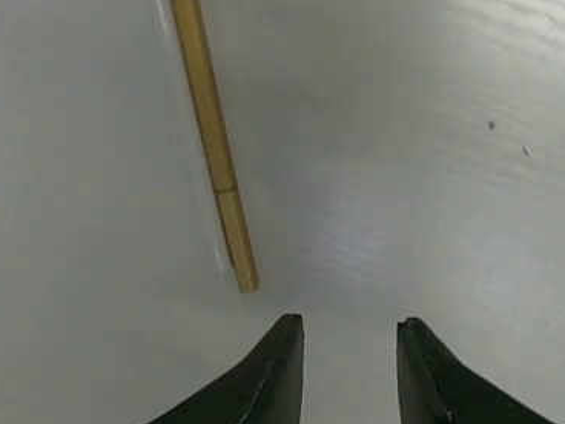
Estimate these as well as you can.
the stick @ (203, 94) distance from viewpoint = 197 millimetres
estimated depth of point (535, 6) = 173 millimetres
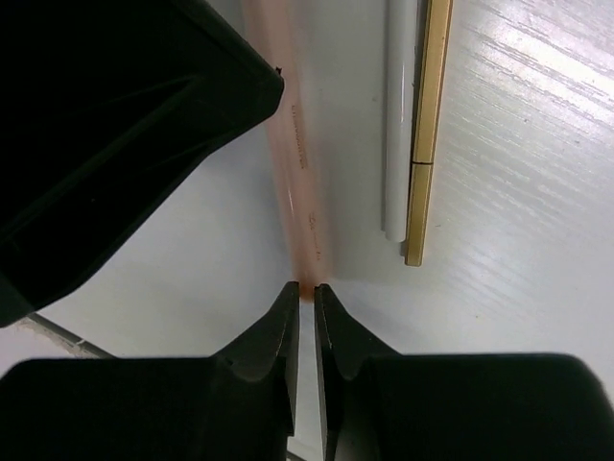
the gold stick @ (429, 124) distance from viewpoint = 116 millimetres
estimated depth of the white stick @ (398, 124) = 119 millimetres
